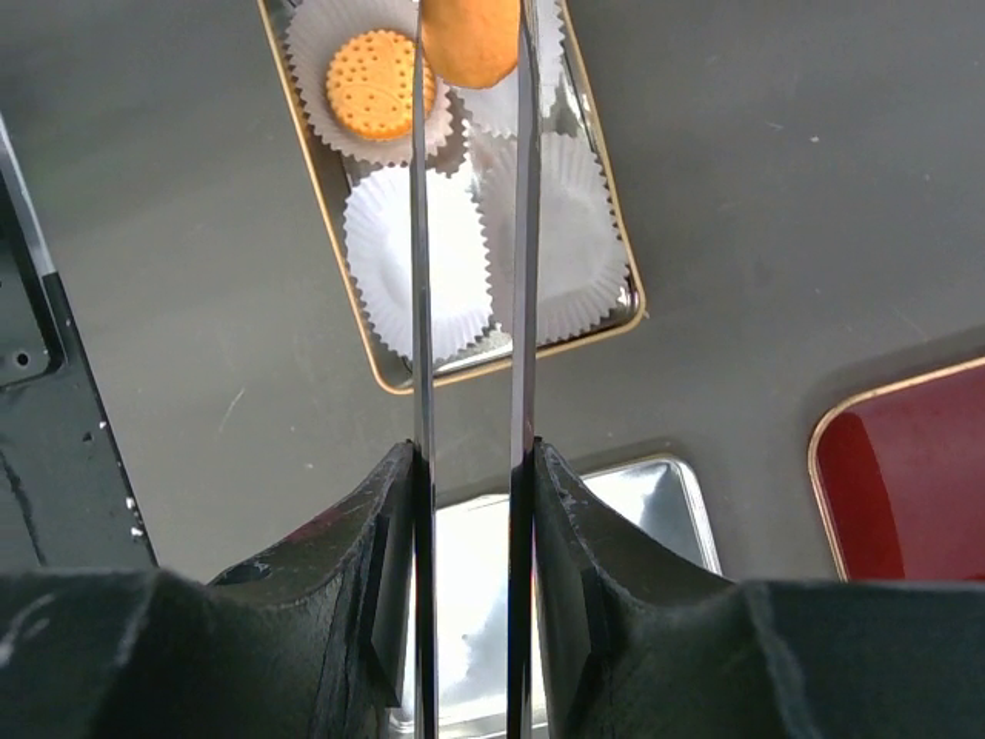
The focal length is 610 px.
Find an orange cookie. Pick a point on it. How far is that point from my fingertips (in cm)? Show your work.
Where the fingertips would meet: at (477, 456), depth ~ 14.9 cm
Orange cookie: at (371, 73), depth ~ 26.8 cm
Forward = object depth - fingertip depth = 26.8 - 14.9 = 11.9 cm
Right of the fingertips ~ -5.0 cm
Down from the fingertips ~ -15.5 cm
Distance = sqrt(forward**2 + right**2 + down**2) = sqrt(11.9**2 + (-5.0)**2 + (-15.5)**2) = 20.2 cm
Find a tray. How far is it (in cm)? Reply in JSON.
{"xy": [333, 173], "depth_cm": 26.3}
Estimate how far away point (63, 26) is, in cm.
29.6
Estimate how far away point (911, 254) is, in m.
0.269
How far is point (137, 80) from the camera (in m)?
0.295
